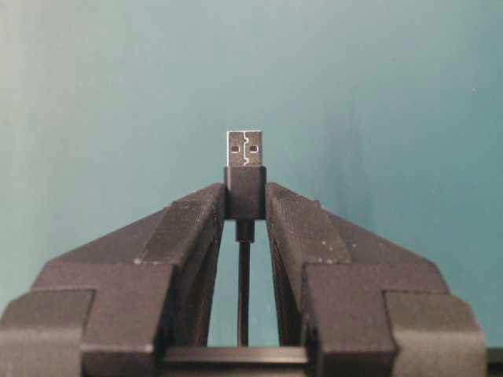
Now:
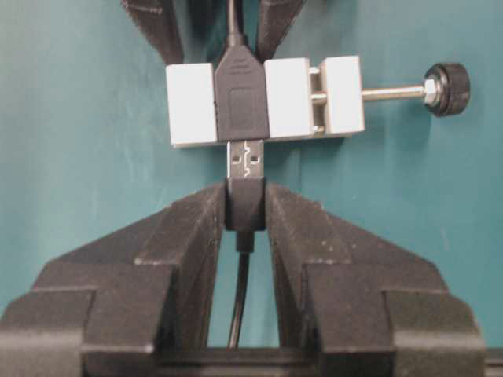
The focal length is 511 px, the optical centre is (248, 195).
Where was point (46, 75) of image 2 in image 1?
out of view
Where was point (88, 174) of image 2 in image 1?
out of view
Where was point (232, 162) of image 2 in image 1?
moved
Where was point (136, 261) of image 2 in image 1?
on the gripper
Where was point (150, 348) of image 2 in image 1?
on the gripper
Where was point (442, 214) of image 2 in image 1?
out of view
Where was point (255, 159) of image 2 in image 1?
moved
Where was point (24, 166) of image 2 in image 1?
out of view
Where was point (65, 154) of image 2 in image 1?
out of view
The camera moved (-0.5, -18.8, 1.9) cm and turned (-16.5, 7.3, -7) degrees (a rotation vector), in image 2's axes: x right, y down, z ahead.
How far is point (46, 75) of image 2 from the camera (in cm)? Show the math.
In image 1: out of view, so can't triangulate
Estimated depth ≈ 18.0 cm
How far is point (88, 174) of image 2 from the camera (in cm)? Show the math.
In image 1: out of view, so can't triangulate
Estimated depth ≈ 18.2 cm
